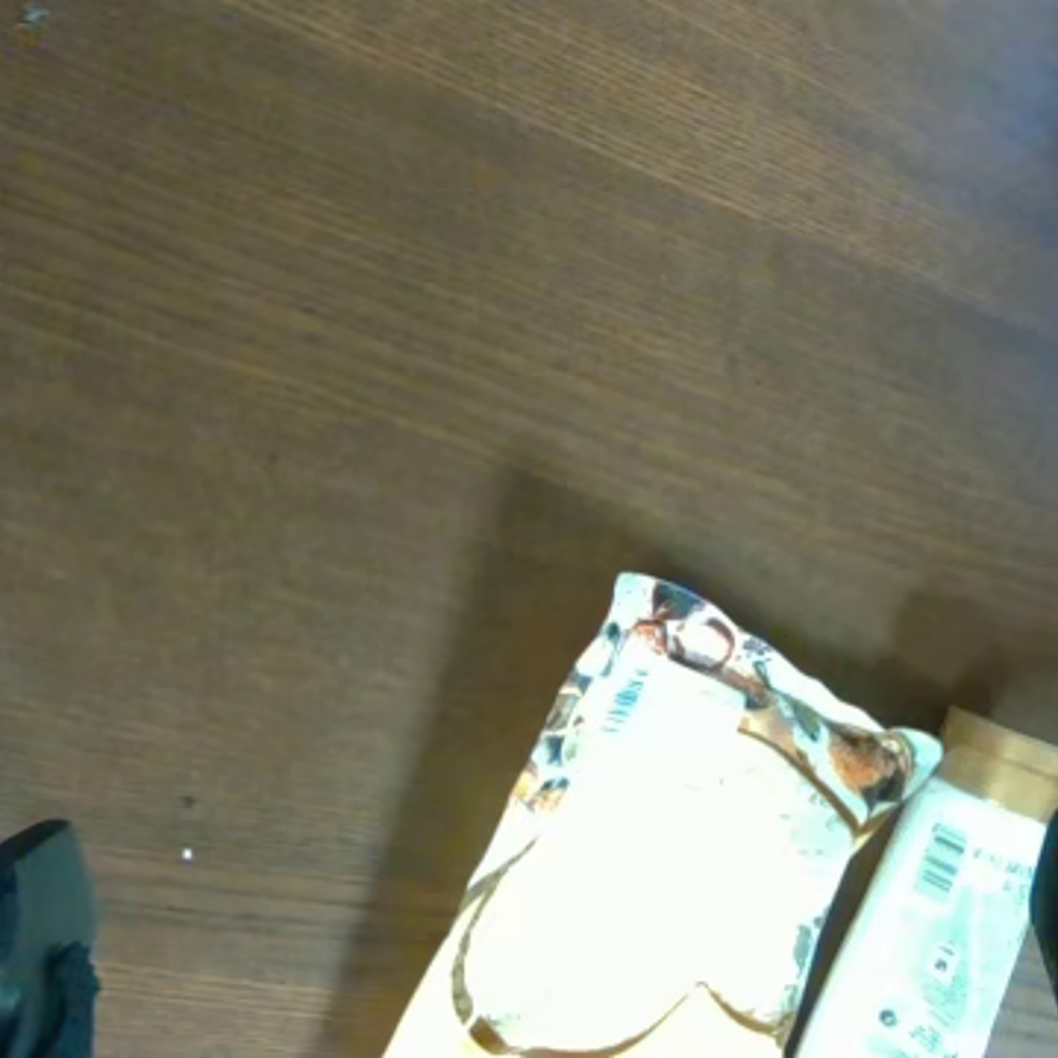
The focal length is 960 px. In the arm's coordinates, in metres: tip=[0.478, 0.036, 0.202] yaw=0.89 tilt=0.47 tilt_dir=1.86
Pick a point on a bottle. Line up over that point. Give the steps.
Bottle: at (915, 980)
Where the gripper would land: (381, 589)
Gap right in the image: about 0.176 m
Gap up in the image: about -0.136 m
Image right, in the arm's axes = (cos(yaw), sin(yaw)) = (cos(0.89), sin(0.89)) = (0.629, 0.777)
Image up, in the arm's axes = (-sin(yaw), cos(yaw)) = (-0.777, 0.629)
Move = gap right * image right + gap up * image up = 0.176 * (0.629, 0.777) + (-0.136) * (-0.777, 0.629) = (0.216, 0.051) m
Target = tip + move = (0.478, 0.036) + (0.216, 0.051) = (0.694, 0.087) m
Distance to move = sqrt(0.216^2 + 0.051^2) = 0.222 m
Lined up already (within 0.02 m)? 0.222 >= 0.02, so no
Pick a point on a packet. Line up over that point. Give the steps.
Packet: at (715, 780)
Where the gripper would land: (381, 589)
Gap right in the image: about 0.103 m
Gap up in the image: about -0.061 m
Image right, in the arm's axes = (cos(yaw), sin(yaw)) = (cos(0.89), sin(0.89)) = (0.629, 0.777)
Image up, in the arm's axes = (-sin(yaw), cos(yaw)) = (-0.777, 0.629)
Move = gap right * image right + gap up * image up = 0.103 * (0.629, 0.777) + (-0.061) * (-0.777, 0.629) = (0.112, 0.042) m
Target = tip + move = (0.478, 0.036) + (0.112, 0.042) = (0.590, 0.078) m
Distance to move = sqrt(0.112^2 + 0.042^2) = 0.120 m
Lined up already (within 0.02 m)? 0.120 >= 0.02, so no
